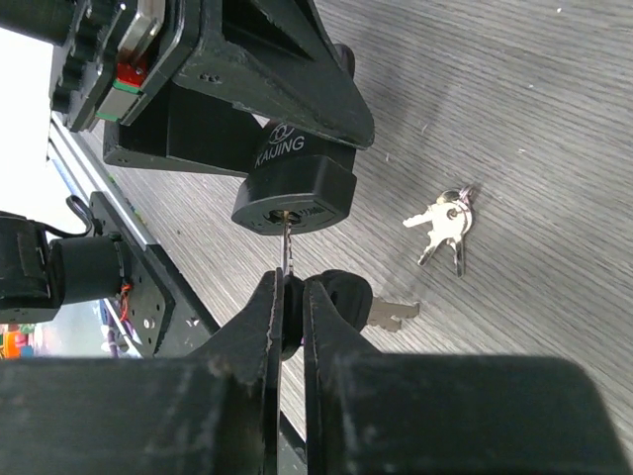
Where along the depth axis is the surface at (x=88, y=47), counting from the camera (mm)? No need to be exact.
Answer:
125 mm
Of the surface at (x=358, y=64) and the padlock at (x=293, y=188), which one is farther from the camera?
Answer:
the surface at (x=358, y=64)
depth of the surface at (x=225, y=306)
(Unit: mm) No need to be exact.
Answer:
316 mm
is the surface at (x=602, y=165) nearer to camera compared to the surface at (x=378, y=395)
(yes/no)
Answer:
no
